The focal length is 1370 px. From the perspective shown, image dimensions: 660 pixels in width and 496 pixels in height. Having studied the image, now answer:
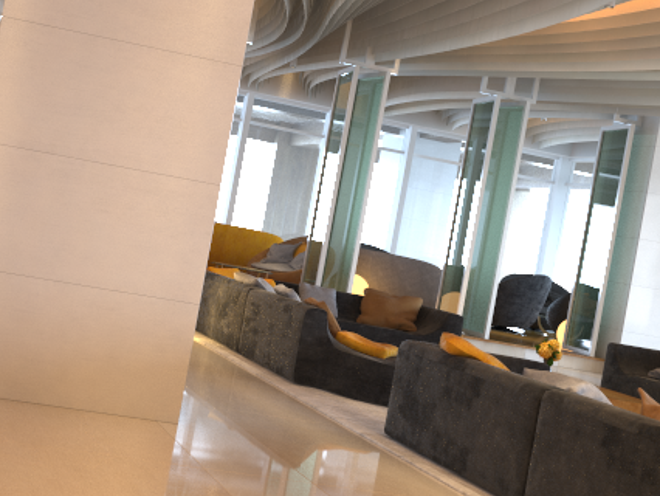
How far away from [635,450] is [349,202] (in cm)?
1285

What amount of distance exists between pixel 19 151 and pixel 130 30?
832 mm

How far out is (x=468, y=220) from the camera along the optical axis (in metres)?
18.5

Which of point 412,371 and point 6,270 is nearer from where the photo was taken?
point 6,270

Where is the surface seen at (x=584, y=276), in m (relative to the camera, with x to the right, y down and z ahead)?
(3.54, 0.40, 19.51)

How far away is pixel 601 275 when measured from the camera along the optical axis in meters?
19.0

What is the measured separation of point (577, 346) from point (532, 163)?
307 inches

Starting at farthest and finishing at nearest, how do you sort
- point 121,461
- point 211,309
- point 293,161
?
point 293,161 > point 211,309 > point 121,461

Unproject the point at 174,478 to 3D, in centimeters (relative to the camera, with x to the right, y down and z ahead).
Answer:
(-64, 94, 558)

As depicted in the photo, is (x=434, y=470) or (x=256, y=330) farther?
(x=256, y=330)

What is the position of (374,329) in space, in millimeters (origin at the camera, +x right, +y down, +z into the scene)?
(435, 814, 13875)

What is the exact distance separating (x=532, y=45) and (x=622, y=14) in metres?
1.75

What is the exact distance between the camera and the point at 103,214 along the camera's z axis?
6891mm

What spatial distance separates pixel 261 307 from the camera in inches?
433

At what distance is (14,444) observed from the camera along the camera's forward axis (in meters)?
5.65

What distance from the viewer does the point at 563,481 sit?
5963 mm

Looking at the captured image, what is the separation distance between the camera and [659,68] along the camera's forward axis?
48.5 feet

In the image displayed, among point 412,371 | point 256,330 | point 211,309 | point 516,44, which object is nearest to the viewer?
point 412,371

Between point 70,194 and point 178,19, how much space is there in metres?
1.05

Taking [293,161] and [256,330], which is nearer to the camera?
[256,330]

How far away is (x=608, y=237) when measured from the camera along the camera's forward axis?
18990mm

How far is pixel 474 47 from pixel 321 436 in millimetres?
10132

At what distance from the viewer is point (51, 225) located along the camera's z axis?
6.81 meters
